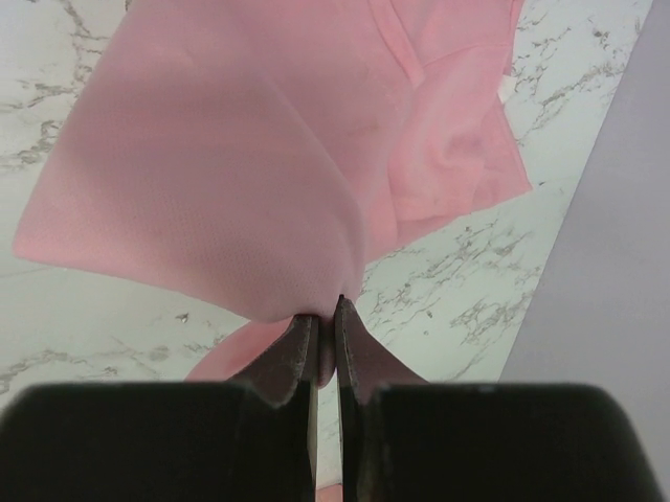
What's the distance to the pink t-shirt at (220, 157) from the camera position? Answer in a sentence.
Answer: From where the picture was taken, the pink t-shirt at (220, 157) is about 0.152m away.
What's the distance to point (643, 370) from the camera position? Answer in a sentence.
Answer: From where the picture was taken, point (643, 370) is about 0.401m away.
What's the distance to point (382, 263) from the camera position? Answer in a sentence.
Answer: From where the picture was taken, point (382, 263) is about 0.338m away.
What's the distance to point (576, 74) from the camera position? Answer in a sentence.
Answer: From where the picture was taken, point (576, 74) is about 0.341m away.
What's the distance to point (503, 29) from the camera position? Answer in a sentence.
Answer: From where the picture was taken, point (503, 29) is about 0.265m away.
